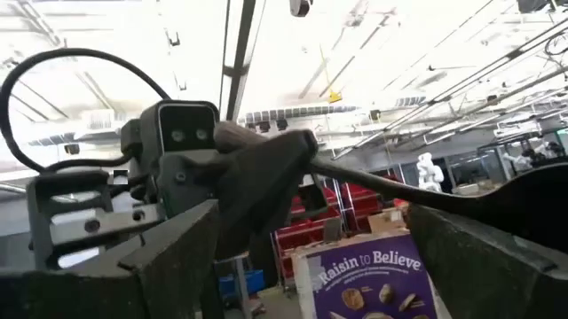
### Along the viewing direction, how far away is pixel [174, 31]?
approximately 110.2 inches

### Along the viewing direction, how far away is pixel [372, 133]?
approximately 212.0 inches

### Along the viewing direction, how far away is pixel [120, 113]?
approximately 143.2 inches

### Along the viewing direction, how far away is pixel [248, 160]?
approximately 5.6 inches

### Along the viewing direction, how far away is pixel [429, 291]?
approximately 17.5 inches

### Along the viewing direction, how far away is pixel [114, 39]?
approximately 109.5 inches

